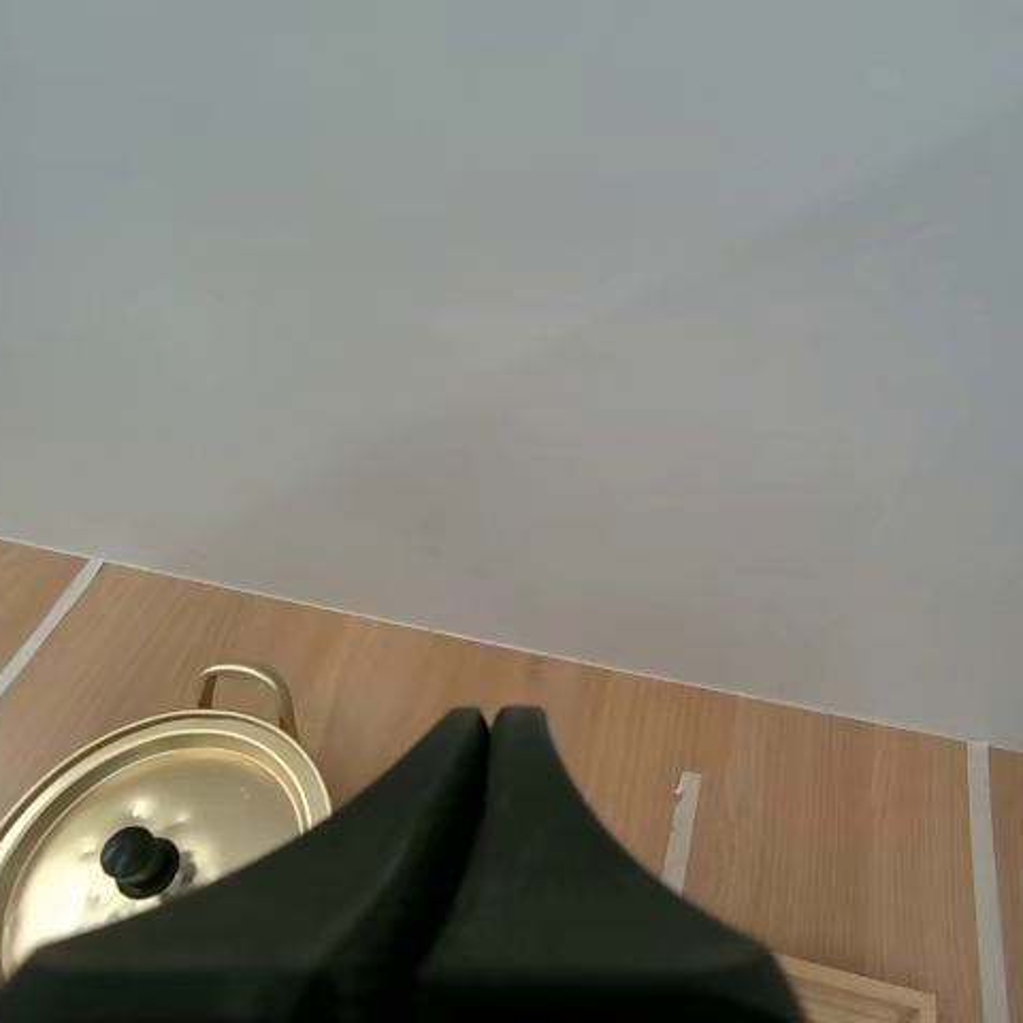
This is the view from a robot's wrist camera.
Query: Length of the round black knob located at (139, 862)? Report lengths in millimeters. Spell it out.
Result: Thirty-three millimetres
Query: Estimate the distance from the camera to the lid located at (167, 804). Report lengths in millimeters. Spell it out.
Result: Four hundred seven millimetres
